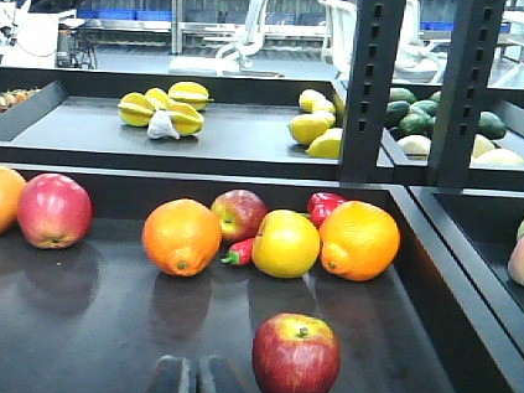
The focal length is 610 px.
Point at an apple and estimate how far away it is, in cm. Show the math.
Location: (294, 362)
Edges: (253, 364), (340, 364)
Apparent span = 340 - 253 = 87 px
Physical span ≈ 7.1 cm
Depth = focal length * physical span / apparent span = 610 * 7.1 / 87 = 49.8 cm
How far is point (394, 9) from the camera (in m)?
0.804
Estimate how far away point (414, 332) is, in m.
0.656
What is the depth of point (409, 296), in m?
0.723
